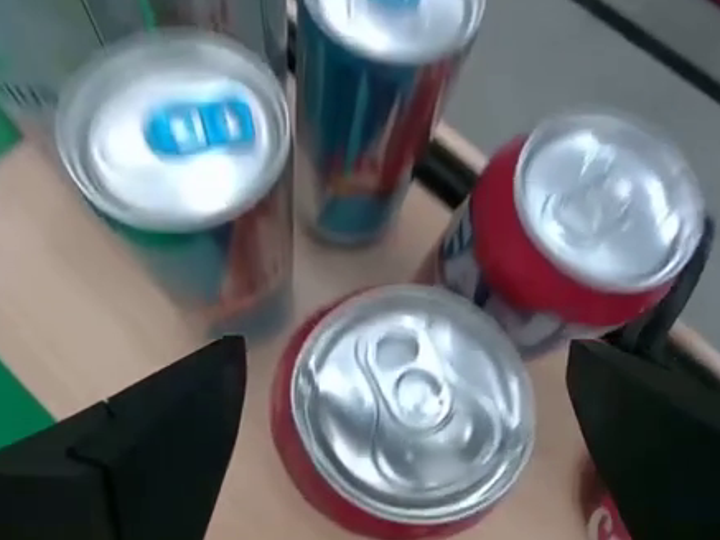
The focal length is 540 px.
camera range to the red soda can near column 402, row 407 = 0.11 m
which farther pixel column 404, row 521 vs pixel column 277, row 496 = pixel column 277, row 496
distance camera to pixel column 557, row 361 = 0.25 m
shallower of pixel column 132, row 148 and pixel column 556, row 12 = pixel column 132, row 148
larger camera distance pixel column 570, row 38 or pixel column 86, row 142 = pixel column 570, row 38
